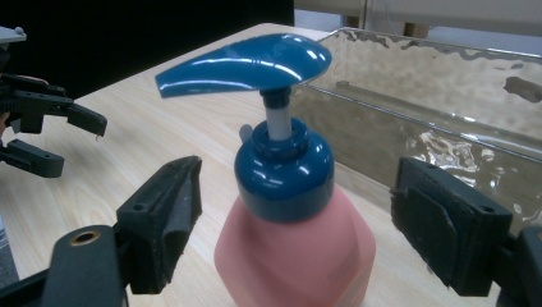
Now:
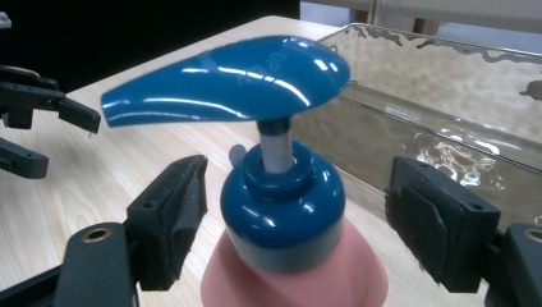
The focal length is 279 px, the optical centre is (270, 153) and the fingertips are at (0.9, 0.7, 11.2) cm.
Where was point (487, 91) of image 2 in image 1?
[467, 87]
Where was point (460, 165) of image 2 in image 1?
[440, 150]
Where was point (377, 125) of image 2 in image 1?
[368, 120]
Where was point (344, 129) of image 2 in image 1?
[337, 124]
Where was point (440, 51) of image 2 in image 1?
[422, 51]
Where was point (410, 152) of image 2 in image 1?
[397, 142]
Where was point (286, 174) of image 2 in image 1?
[286, 140]
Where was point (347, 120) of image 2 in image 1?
[339, 116]
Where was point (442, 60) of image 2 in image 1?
[425, 60]
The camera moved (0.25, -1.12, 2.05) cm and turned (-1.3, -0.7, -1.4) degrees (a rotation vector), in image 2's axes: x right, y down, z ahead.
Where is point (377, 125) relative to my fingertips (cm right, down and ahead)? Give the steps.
Same point in image 1: (368, 120)
Lens distortion: small
Corrected for the turn = (368, 120) rotated by (1.3, 0.7, 1.4) degrees = (373, 116)
Parallax in y = 116 - 125 = -9 px, too small to triangulate
Depth ≈ 19.9 cm
Right of the camera = (x - centre x) * depth / focal length = (377 - 270) * 19.9 / 279 = 7.6 cm
Down from the camera = (y - centre y) * depth / focal length = (125 - 153) * 19.9 / 279 = -2.0 cm
From the fingertips = (right, down, depth) - fingertips = (7.6, -2.0, 19.9) - (0.9, 0.7, 11.2) = (6.7, -2.7, 8.7) cm
If I closed now, would that point be between the fingertips? no
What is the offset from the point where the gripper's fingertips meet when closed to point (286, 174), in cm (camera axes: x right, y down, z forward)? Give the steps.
Same point in image 1: (286, 140)
Lens distortion: small
Corrected for the turn = (286, 140) rotated by (1.3, 0.7, 1.4) degrees = (290, 134)
Parallax in y = 134 - 174 = -40 px
Pixels from centre = 134 - 153 = -19 px
Depth = (focal length * move down - pixels from centre * move ahead) / parallax = (279 * (-1.12) - (-19) * 2.05) / (-40) = (-312.48 - (-38.95)) / (-40) = -273.53 / (-40) = 6.8 cm
Right of the camera = (x - centre x) * depth / focal length = (286 - 270) * 6.8 / 279 = 0.4 cm
Down from the camera = (y - centre y) * depth / focal length = (174 - 153) * 6.8 / 279 = 0.5 cm
From the fingertips = (right, down, depth) - fingertips = (0.4, 0.5, 6.8) - (0.9, 0.7, 11.2) = (-0.5, -0.2, -4.4) cm
If I closed now, would that point be between the fingertips? maybe
